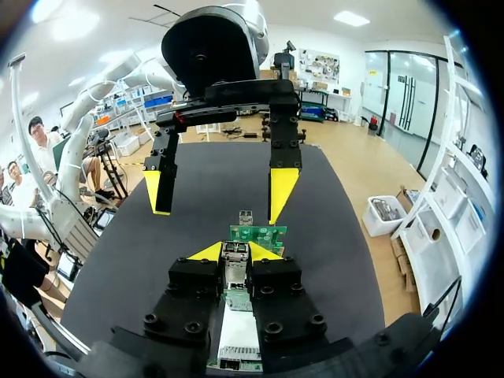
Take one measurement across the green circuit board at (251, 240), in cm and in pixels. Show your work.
Real size ≈ 6.1 cm
Opposite edges: (230, 240), (278, 240)
Size in pixels = 278 − 230 = 48 px
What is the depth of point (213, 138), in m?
2.666
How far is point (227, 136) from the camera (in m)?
2.662
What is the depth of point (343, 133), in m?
2.779
